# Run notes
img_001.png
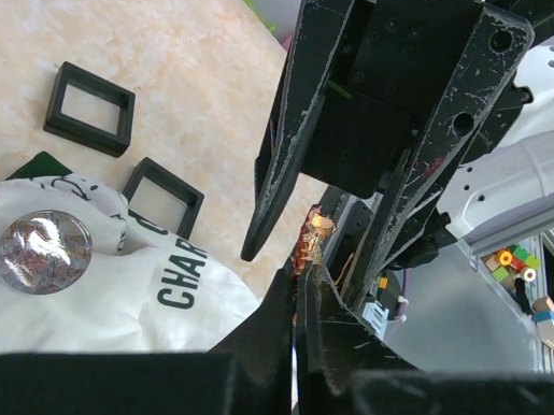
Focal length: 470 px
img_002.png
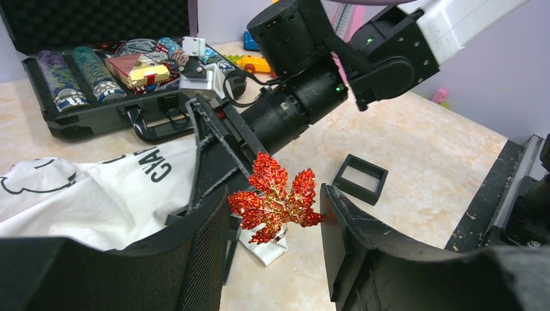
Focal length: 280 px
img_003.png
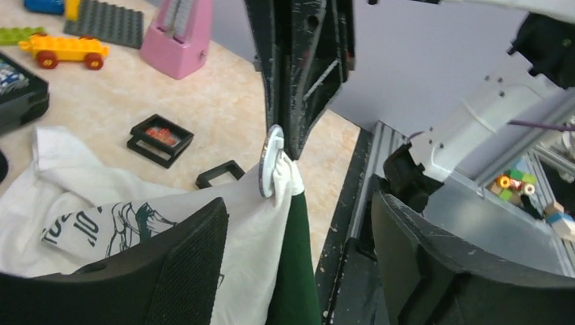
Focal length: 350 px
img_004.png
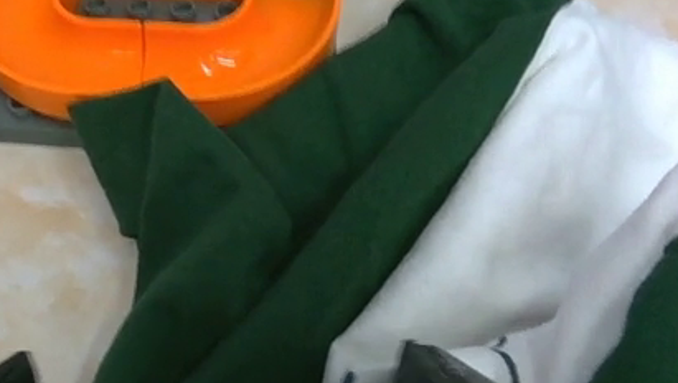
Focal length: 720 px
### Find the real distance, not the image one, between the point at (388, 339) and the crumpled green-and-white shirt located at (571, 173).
0.069 meters

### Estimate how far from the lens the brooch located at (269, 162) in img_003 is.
0.196 meters

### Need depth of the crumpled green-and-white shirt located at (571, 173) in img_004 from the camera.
0.205 meters

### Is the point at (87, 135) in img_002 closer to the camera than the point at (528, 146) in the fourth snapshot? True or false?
false

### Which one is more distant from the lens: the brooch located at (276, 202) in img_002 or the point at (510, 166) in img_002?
the point at (510, 166) in img_002

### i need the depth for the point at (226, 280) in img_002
0.293 meters

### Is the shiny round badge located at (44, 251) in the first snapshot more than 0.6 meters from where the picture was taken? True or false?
false

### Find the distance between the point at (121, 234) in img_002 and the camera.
0.306 meters

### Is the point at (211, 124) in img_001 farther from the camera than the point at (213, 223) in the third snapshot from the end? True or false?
true

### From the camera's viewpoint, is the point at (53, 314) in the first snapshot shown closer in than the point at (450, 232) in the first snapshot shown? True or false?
true

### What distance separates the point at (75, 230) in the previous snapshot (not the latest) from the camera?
0.377 meters

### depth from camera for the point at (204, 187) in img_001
0.507 meters

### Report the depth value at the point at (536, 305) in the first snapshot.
0.949 meters

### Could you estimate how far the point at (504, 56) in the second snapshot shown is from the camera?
0.634 meters

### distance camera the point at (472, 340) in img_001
0.743 meters

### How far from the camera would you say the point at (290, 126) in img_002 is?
0.275 meters

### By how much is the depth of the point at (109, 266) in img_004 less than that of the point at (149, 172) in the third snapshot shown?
0.288 meters

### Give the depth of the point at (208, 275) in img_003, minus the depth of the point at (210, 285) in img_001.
-0.283 meters

